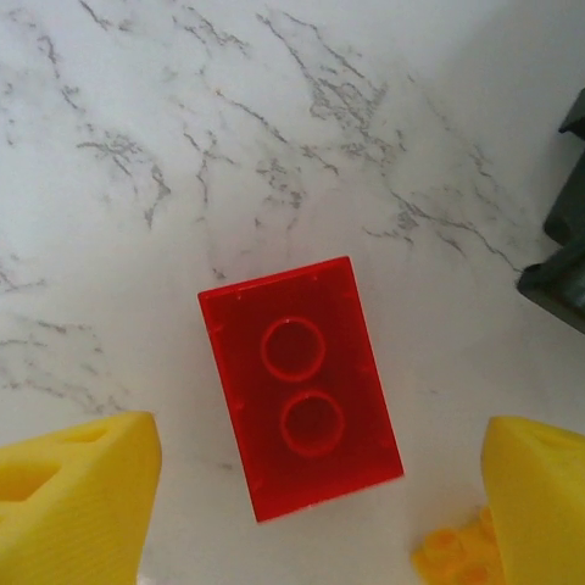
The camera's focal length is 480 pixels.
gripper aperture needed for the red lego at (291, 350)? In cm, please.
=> 3.1 centimetres
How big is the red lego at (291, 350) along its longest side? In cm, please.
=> 4.7 centimetres
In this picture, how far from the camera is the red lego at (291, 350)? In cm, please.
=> 9.7 centimetres
